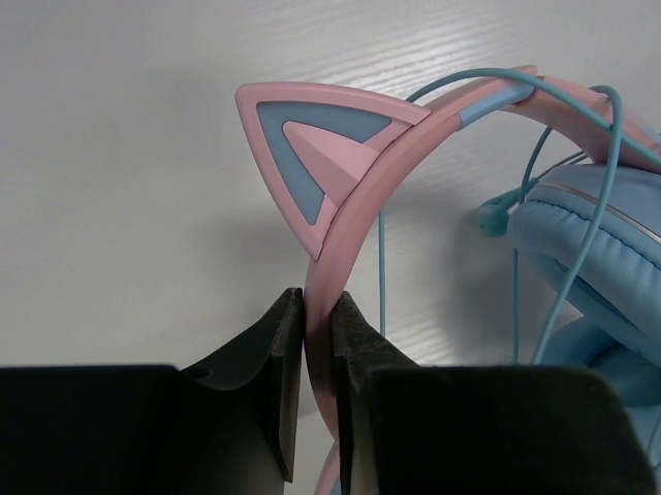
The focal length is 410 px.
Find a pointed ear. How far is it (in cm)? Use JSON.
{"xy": [317, 136], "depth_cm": 11.0}
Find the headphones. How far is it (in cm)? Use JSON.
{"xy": [334, 149], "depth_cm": 11.1}
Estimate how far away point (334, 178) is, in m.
0.114
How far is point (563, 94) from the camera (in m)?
0.114
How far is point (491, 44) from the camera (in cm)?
20.7
